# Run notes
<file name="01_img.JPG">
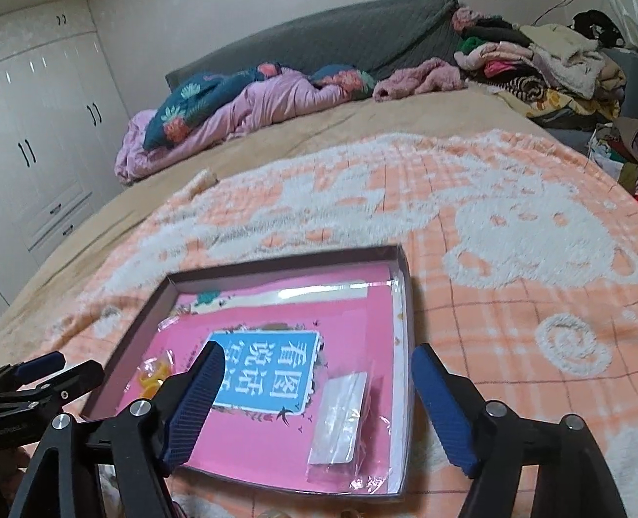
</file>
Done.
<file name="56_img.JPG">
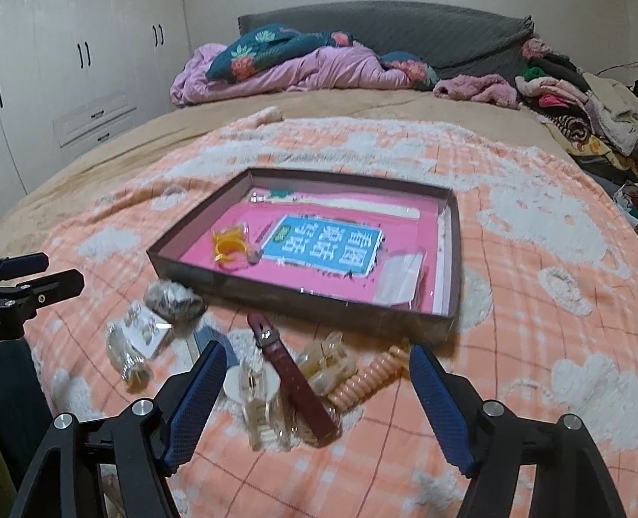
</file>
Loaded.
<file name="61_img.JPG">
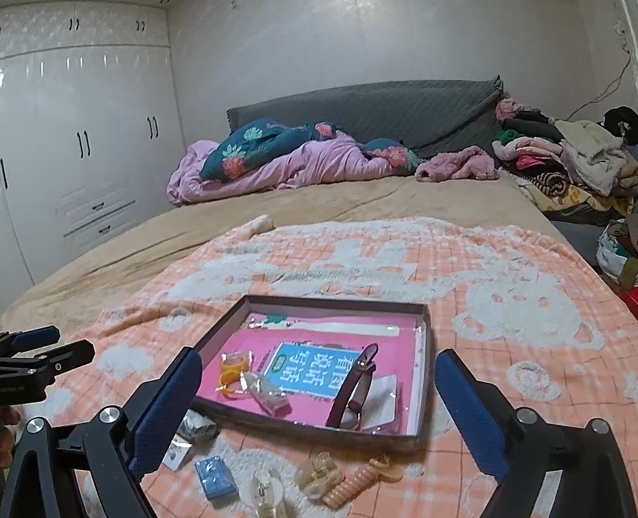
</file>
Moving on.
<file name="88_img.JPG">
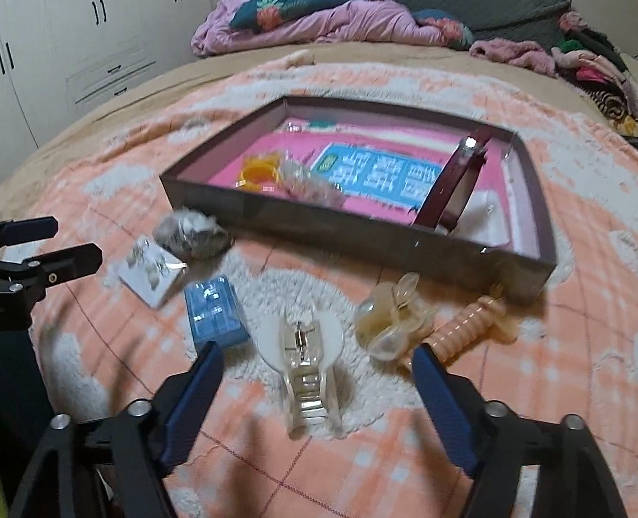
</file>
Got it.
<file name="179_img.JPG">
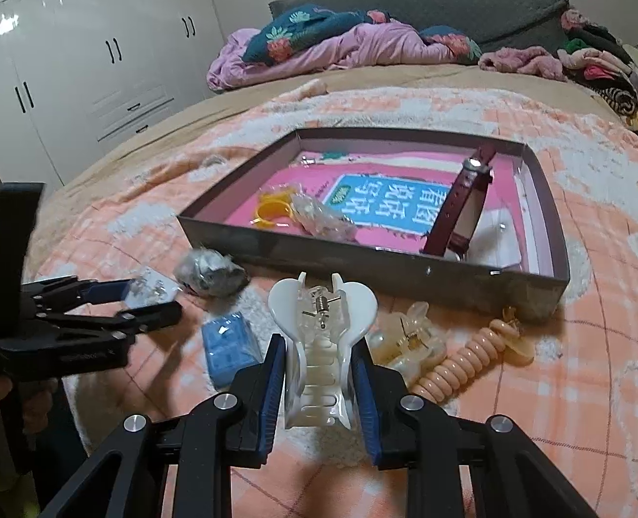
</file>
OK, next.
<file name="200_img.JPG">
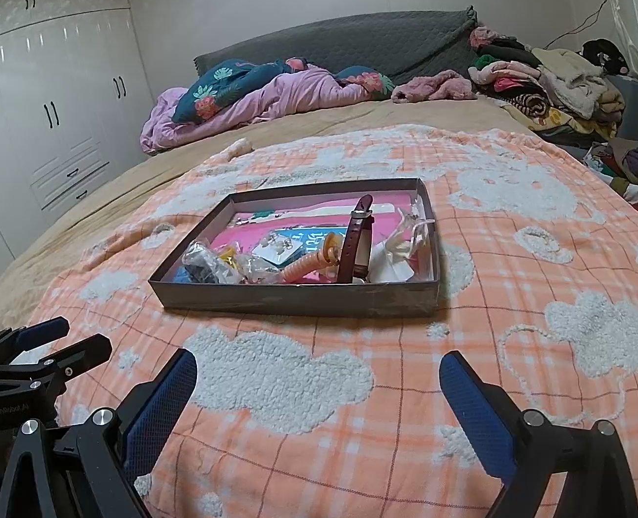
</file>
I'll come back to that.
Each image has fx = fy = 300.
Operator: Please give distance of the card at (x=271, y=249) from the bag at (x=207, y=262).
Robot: 3.3 inches
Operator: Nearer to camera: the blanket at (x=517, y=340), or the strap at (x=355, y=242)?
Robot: the blanket
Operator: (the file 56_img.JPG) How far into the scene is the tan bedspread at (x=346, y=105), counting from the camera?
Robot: 39.6 inches
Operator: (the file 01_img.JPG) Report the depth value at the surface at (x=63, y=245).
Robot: 40.5 inches
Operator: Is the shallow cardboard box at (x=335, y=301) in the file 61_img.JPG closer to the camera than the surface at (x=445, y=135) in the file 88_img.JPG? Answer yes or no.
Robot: no
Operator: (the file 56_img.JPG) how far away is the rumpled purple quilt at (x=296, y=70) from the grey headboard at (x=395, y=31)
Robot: 33.0 inches
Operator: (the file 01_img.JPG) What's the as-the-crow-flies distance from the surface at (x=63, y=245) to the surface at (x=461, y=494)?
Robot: 62.4 inches
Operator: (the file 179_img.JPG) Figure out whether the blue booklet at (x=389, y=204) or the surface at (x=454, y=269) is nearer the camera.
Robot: the surface at (x=454, y=269)
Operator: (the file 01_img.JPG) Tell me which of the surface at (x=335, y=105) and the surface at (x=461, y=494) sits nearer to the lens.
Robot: the surface at (x=461, y=494)
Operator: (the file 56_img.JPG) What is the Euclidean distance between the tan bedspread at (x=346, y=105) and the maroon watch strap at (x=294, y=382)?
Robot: 41.4 inches
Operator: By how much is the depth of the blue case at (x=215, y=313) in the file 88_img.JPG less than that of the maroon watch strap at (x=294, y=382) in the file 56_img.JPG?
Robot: 1.0 inches
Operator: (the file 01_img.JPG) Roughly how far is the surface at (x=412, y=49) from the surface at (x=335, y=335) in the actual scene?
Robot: 74.7 inches
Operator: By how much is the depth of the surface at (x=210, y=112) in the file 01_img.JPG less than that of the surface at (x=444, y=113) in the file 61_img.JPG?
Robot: 16.6 inches
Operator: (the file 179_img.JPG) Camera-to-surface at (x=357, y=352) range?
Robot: 3.8 inches
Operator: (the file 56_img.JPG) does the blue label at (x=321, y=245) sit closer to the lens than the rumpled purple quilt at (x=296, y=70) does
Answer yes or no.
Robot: yes
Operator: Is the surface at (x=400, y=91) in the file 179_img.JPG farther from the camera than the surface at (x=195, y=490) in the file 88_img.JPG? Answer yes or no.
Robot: yes
